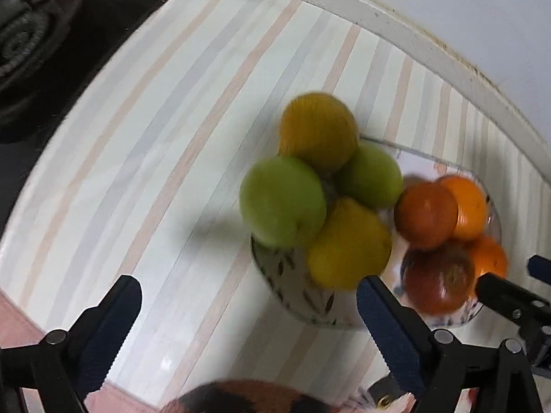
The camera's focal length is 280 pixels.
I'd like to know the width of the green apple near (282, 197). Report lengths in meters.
0.051 m
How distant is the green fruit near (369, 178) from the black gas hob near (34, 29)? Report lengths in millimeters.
427 mm
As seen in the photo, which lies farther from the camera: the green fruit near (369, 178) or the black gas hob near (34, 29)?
the black gas hob
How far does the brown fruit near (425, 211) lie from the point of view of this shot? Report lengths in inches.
6.7 in
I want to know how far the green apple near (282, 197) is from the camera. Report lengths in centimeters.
15.4 cm
